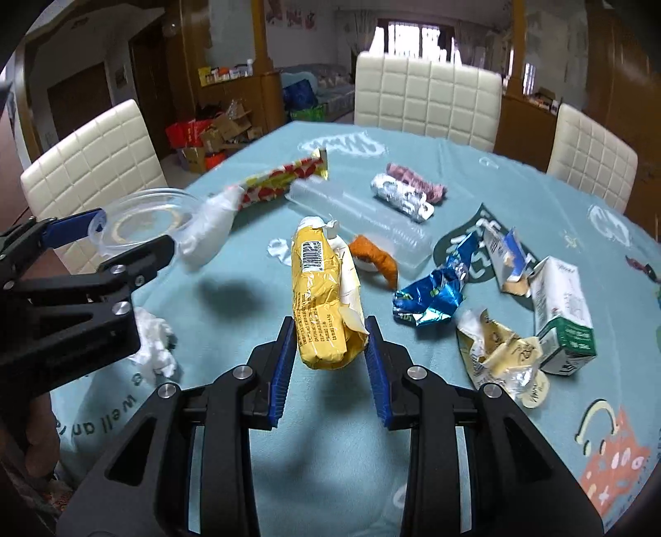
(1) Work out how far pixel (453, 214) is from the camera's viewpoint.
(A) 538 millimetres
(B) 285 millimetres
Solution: (B) 285 millimetres
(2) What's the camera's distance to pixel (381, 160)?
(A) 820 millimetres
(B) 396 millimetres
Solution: (B) 396 millimetres
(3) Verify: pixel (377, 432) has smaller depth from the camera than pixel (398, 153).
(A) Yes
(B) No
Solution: (A) Yes
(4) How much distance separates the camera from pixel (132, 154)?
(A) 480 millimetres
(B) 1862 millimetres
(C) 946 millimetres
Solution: (A) 480 millimetres
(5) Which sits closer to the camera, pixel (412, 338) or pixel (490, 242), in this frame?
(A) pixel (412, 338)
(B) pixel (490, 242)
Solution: (A) pixel (412, 338)
